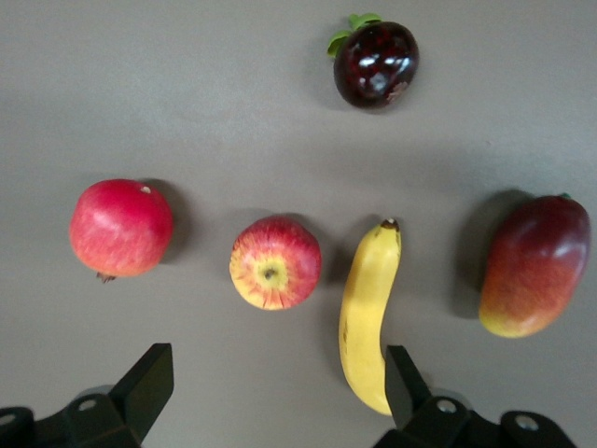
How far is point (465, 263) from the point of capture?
12.79 inches

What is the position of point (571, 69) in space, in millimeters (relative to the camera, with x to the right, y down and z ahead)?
(213, -125, 283)

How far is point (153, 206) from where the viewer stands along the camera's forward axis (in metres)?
0.280

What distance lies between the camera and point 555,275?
26.2 cm

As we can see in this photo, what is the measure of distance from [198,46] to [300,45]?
84mm

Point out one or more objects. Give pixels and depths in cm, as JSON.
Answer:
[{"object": "apple", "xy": [275, 262], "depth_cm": 27.0}, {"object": "mango", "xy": [534, 265], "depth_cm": 26.4}, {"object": "banana", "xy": [368, 315], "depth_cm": 30.3}]

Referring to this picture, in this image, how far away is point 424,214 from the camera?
0.317m

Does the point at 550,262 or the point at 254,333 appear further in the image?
the point at 254,333

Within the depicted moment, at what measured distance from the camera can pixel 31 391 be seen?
0.387m

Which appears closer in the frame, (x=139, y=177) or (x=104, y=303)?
(x=139, y=177)

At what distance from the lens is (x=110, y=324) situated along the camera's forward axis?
36.2 cm

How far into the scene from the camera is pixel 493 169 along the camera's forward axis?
304mm

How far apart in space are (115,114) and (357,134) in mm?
210

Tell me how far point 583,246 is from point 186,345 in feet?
1.159

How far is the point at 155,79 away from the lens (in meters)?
0.302

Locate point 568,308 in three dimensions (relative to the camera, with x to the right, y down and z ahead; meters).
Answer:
(0.245, 0.074, 0.329)

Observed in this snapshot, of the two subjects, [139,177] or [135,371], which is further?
[139,177]

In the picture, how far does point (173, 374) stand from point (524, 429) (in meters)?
0.129
